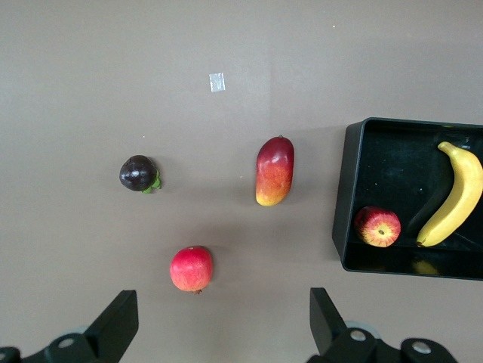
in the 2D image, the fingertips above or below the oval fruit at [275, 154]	below
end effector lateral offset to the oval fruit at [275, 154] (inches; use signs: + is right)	2.4
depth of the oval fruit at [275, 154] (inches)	18.7
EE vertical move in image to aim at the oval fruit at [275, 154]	up
